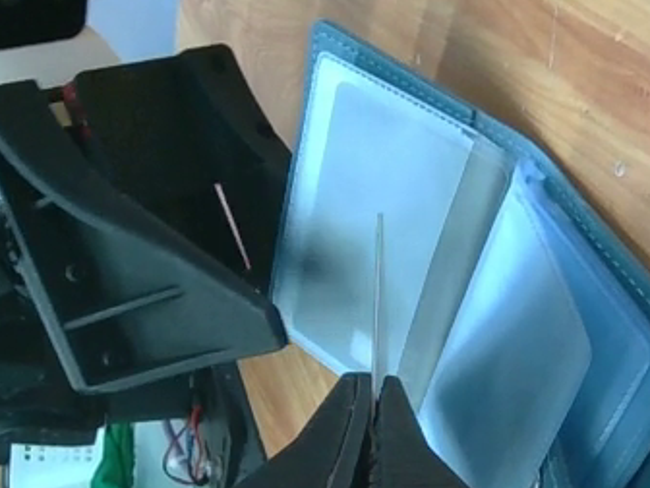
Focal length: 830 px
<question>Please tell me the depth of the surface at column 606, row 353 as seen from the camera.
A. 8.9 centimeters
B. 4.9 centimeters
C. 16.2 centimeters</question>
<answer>C.</answer>
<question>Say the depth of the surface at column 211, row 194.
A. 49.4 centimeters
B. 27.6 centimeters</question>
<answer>B.</answer>
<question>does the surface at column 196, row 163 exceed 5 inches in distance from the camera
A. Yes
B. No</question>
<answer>A.</answer>
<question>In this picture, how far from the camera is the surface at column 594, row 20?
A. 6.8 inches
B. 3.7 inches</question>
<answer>A.</answer>
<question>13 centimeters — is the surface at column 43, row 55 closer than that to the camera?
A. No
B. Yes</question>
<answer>A.</answer>
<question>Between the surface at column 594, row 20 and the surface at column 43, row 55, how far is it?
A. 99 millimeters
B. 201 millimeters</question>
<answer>B.</answer>
